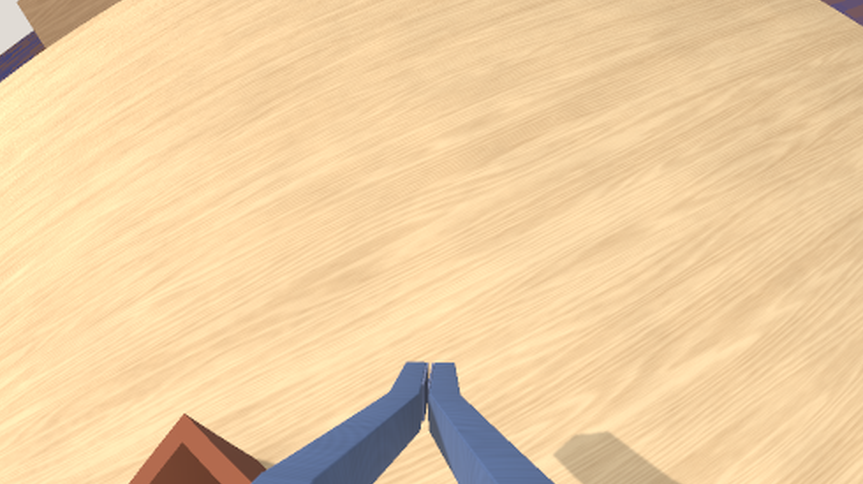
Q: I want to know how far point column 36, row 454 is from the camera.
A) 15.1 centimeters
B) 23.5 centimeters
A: B
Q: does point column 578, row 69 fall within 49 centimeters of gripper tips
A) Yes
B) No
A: A
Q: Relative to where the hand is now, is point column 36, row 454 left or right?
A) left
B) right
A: A
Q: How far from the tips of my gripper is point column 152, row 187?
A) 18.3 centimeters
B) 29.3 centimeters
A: B
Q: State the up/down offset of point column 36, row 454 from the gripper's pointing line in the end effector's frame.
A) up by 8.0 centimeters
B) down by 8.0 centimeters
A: B
